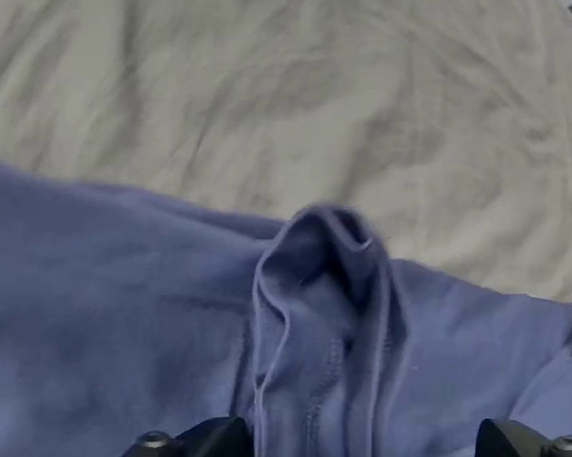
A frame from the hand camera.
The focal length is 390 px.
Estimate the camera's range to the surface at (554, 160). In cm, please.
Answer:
about 33.8 cm
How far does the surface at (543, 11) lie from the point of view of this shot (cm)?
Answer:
about 55.1 cm
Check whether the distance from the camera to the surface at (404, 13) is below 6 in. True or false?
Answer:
false
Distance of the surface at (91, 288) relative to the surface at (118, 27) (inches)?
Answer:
about 4.2 in
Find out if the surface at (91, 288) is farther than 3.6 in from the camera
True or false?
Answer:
true
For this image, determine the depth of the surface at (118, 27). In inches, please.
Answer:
about 5.6 in
